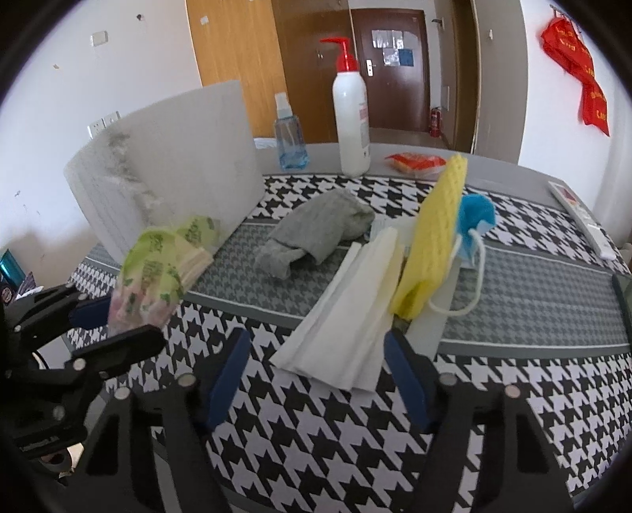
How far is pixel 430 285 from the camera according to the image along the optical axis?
4.23 inches

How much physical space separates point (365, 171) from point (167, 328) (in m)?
0.310

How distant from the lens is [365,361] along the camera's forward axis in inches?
5.39

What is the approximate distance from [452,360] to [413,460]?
67 millimetres

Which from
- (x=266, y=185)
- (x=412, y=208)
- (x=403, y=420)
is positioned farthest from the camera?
(x=266, y=185)

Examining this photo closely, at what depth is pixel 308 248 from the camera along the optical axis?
0.603ft

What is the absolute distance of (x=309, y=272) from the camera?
200 mm

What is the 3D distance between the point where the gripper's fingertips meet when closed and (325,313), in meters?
0.028

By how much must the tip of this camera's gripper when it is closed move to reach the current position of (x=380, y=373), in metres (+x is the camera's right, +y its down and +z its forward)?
(0.038, 0.027, 0.003)

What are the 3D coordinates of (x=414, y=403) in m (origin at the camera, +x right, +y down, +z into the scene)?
(0.035, 0.048, 0.072)

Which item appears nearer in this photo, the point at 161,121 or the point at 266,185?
the point at 161,121

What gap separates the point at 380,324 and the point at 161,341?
12.7cm

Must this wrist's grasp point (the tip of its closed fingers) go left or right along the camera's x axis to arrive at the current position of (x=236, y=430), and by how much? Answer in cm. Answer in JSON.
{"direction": "left", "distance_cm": 4.9}

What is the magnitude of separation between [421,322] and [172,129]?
236 millimetres

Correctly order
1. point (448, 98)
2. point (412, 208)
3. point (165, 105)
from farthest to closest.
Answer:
point (448, 98) > point (412, 208) > point (165, 105)

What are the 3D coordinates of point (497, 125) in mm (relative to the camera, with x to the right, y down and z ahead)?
(1148, -908, 1001)

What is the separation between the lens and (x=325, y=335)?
14.1 cm

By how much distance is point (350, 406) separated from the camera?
0.397 feet

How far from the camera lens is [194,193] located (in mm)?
190

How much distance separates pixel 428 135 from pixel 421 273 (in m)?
3.735

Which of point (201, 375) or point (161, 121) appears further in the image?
point (161, 121)

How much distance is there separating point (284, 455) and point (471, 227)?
163 mm

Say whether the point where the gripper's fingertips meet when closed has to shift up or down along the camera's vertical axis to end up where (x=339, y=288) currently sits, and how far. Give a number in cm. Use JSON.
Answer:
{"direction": "up", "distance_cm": 2.3}

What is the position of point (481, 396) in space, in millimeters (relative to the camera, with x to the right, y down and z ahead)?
(58, 45, 62)

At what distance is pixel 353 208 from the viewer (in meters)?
0.196

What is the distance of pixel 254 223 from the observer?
0.880 ft

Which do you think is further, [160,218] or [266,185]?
[266,185]
